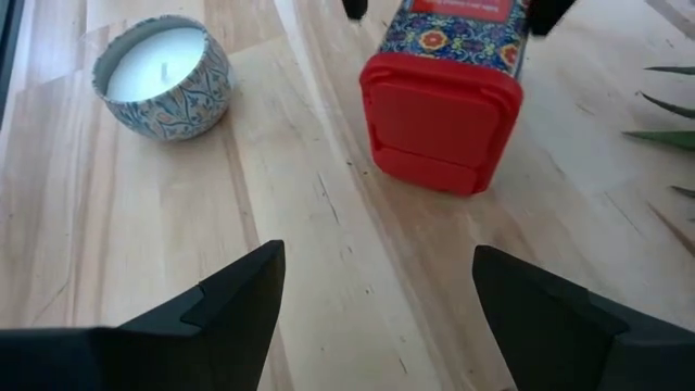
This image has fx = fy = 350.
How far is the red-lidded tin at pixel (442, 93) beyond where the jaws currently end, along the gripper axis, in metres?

0.011

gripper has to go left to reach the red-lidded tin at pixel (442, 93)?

No

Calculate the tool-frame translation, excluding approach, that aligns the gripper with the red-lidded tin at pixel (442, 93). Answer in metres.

right 0.017, up 0.048

